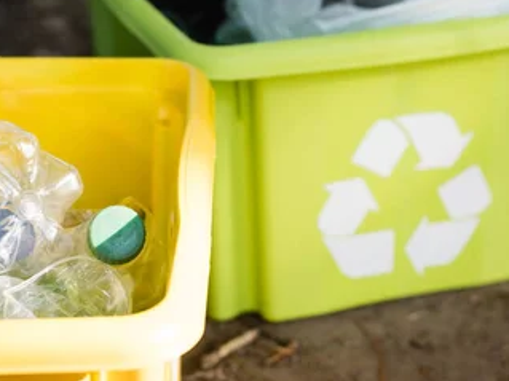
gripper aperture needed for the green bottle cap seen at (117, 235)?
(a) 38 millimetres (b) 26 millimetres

(a) 38 millimetres

